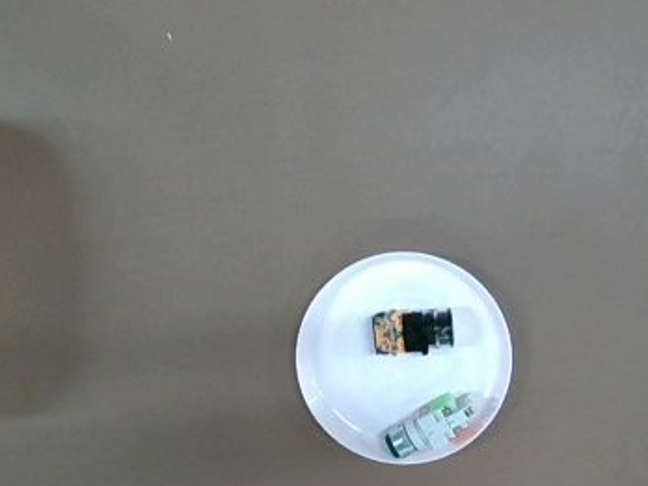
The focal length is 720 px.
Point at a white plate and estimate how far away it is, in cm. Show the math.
Pixel: (360, 391)
Opposite edges: (297, 357), (511, 357)
Size in pixels = 511 - 297 = 214 px
True size ≈ 18.5 cm
Distance = focal length × true size / size in pixels = 720 × 18.5 / 214 = 62.2 cm
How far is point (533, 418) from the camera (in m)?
0.64
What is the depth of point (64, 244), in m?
0.62
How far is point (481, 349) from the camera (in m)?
0.63
